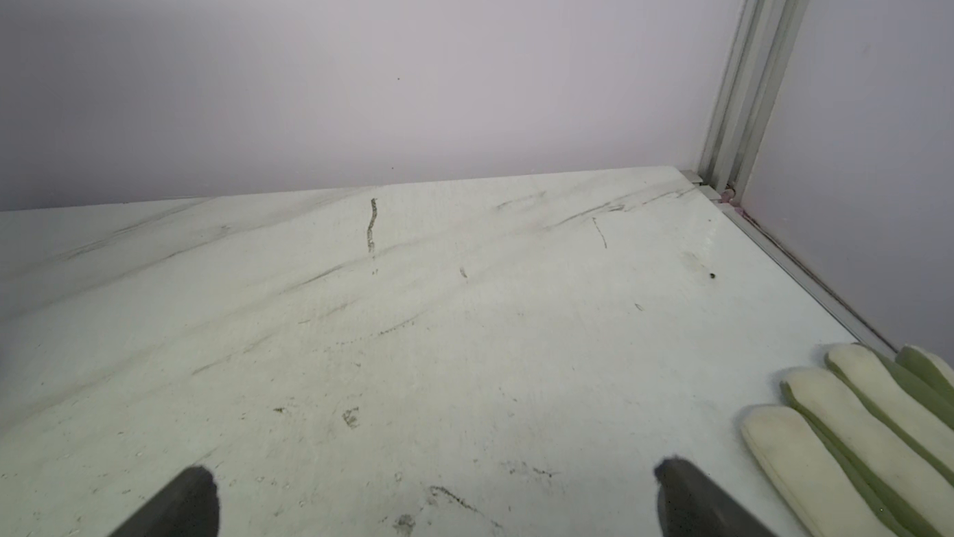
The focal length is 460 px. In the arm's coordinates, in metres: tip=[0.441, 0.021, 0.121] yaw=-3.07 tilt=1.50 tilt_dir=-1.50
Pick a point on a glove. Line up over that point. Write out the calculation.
Glove: pixel (948, 510)
Spot straight below the gripper: below the picture
Gap right in the picture ≈ 0.194 m
Gap up in the picture ≈ 0.041 m
Picture right, in the arm's axes = (cos(yaw), sin(yaw)) = (cos(-3.07), sin(-3.07)) = (-0.997, -0.072)
Picture up, in the arm's axes = (-sin(yaw), cos(yaw)) = (0.072, -0.997)
Move = gap right * picture right + gap up * picture up = 0.194 * (-0.997, -0.072) + 0.041 * (0.072, -0.997) = (-0.190, -0.055) m
Goal = tip + move = (0.441, 0.021) + (-0.190, -0.055) = (0.251, -0.034) m
Length of the move = sqrt((-0.190)^2 + (-0.055)^2) = 0.198 m
Lined up before moving (within 0.02 m)? 0.198 >= 0.02, so no
